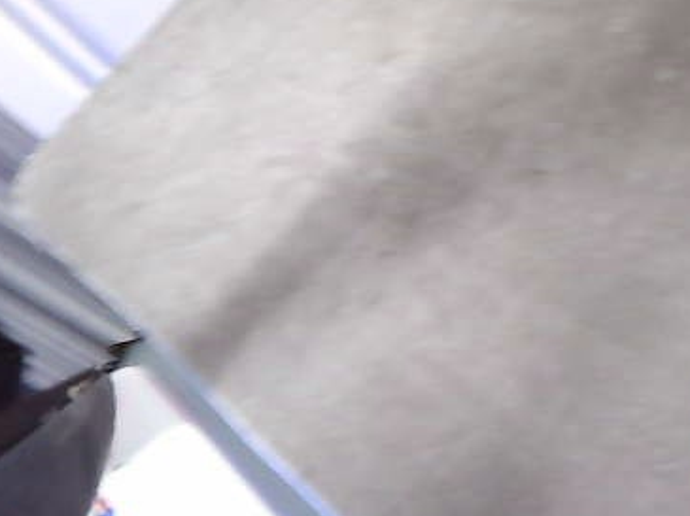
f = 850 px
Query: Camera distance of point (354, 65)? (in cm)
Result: about 73.1 cm
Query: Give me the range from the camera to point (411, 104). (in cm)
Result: about 66.6 cm
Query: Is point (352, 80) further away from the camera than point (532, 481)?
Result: yes
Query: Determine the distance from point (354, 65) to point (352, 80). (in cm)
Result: about 1.9 cm
